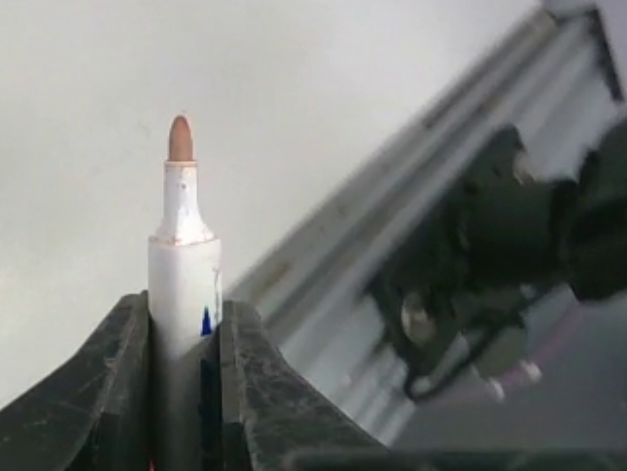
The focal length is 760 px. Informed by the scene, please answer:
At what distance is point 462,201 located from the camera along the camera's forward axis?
1.536 feet

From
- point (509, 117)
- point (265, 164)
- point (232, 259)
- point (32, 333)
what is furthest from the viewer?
point (509, 117)

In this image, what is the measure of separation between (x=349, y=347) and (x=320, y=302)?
0.031 meters

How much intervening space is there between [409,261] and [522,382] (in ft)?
0.532

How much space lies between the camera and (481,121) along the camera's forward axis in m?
0.518

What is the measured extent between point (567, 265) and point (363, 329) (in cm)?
11.0

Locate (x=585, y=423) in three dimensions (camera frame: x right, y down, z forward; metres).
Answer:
(0.207, 0.145, 0.616)

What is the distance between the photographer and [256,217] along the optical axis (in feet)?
1.118

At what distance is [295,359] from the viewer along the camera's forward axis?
0.355 m

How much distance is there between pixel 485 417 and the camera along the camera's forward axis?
0.491 metres

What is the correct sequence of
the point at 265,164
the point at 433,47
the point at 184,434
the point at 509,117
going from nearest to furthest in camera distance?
the point at 184,434, the point at 265,164, the point at 433,47, the point at 509,117

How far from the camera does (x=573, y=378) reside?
1.981ft

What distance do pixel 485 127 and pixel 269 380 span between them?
0.447 m

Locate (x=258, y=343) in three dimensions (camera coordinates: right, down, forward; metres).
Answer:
(-0.009, 0.016, 0.116)

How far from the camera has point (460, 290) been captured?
0.463 metres

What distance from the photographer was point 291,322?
0.355 m

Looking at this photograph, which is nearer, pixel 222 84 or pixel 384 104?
pixel 222 84

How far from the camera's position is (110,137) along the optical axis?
28.1 centimetres

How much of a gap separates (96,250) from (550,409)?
402 mm

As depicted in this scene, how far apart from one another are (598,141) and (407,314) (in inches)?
5.26

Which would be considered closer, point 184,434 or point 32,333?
point 184,434

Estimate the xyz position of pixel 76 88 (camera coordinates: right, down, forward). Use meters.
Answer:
(-0.087, -0.054, 0.271)

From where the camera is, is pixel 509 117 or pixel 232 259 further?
pixel 509 117
